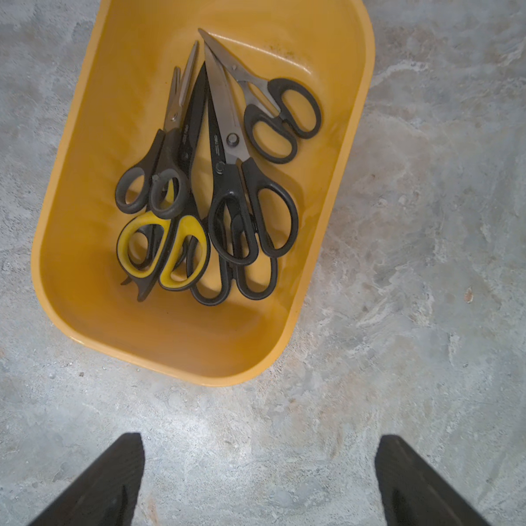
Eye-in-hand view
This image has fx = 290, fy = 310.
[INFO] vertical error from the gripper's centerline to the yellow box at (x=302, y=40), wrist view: Up 5.5 inches
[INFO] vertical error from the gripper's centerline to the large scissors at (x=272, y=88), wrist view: Up 4.3 inches
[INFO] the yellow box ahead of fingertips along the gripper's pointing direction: 8.7 inches
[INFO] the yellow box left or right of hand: Right
